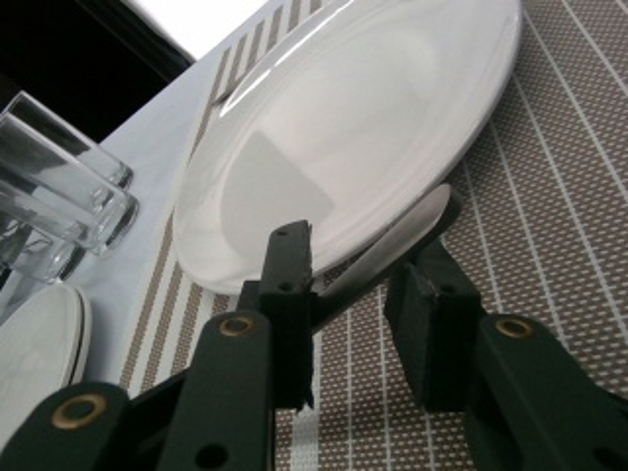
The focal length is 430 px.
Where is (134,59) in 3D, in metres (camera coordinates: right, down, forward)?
(-0.597, -0.585, 1.408)

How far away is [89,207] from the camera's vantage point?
31.5 cm

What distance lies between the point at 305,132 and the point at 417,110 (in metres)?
0.072

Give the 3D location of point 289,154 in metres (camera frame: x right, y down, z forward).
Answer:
(-0.013, -0.044, 0.233)

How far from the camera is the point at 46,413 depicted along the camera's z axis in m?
0.055

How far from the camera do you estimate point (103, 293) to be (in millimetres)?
304

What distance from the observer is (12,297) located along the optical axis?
452 millimetres

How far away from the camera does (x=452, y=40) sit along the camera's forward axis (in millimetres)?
187

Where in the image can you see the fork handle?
[403,234]

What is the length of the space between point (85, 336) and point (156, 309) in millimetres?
43

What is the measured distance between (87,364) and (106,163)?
196mm

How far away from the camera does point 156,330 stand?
0.231m

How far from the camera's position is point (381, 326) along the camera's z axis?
0.141 meters

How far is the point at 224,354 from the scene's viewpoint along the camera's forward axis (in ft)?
0.212

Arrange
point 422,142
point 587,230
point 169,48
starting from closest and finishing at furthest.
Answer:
1. point 587,230
2. point 422,142
3. point 169,48

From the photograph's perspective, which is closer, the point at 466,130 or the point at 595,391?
the point at 595,391

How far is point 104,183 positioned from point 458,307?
321 millimetres
